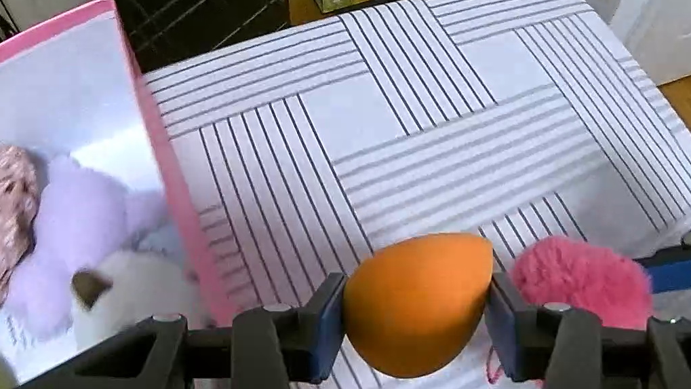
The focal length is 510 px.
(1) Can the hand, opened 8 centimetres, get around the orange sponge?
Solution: Yes.
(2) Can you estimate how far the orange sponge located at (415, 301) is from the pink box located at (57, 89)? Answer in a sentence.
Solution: As the crow flies, the pink box located at (57, 89) to the orange sponge located at (415, 301) is 24.9 centimetres.
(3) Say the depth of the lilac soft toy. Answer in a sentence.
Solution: The range from the camera to the lilac soft toy is 23.5 centimetres.
